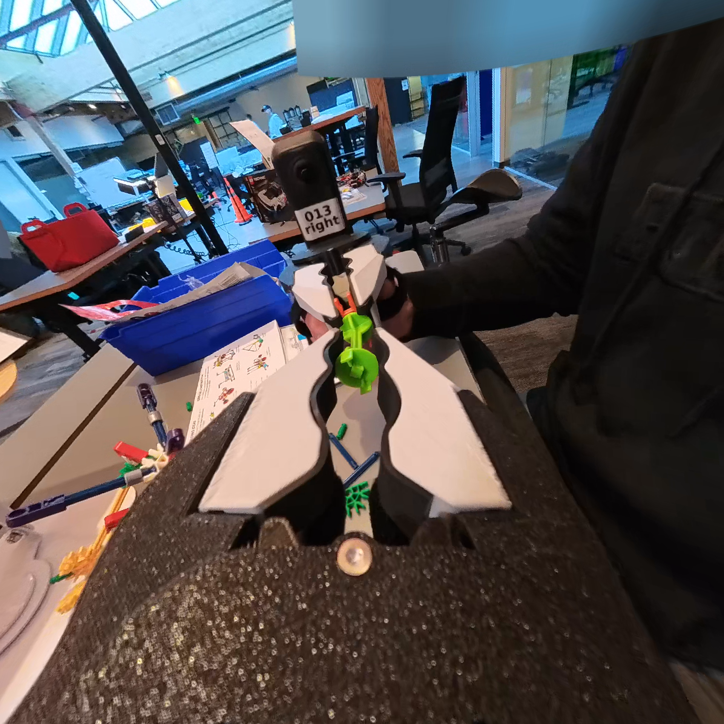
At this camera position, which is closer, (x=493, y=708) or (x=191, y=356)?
(x=493, y=708)

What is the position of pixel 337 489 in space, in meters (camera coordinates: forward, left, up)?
(0.278, 0.023, -0.116)

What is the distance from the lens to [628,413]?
239mm

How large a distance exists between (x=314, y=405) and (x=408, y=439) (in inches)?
1.15

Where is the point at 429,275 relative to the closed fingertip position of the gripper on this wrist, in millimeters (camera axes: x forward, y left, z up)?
(203, -79, 86)

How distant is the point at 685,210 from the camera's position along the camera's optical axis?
18.0 cm

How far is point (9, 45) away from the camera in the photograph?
450.3 centimetres

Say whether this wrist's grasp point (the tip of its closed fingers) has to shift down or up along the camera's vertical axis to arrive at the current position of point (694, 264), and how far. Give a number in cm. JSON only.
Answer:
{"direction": "up", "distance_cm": 4.2}

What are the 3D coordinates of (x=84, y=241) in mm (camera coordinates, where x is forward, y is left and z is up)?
(2090, 1908, 826)

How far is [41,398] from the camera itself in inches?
96.57

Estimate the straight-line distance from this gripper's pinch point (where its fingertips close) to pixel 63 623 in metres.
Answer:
0.358

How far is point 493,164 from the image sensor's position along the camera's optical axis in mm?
3714

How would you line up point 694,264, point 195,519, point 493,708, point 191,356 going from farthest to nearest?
point 191,356
point 694,264
point 195,519
point 493,708

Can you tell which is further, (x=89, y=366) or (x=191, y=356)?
(x=89, y=366)

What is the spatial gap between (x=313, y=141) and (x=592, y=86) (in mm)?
6321

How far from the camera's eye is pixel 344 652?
4.1 cm

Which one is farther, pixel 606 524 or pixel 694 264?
pixel 606 524

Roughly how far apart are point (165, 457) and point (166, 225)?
123.33 inches

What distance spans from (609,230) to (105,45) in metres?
1.661

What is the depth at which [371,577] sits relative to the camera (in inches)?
1.94

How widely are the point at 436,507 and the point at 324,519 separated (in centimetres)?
22.5

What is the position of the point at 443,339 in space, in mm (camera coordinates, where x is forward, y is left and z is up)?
(403, -108, 30)

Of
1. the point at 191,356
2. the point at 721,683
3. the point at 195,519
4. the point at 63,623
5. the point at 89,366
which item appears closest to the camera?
the point at 195,519

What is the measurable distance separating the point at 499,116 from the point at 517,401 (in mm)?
4433

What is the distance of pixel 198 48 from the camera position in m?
4.812

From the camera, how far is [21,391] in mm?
2645

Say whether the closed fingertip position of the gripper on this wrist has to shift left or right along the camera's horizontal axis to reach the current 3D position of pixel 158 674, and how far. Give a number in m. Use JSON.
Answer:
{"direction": "left", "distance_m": 0.027}
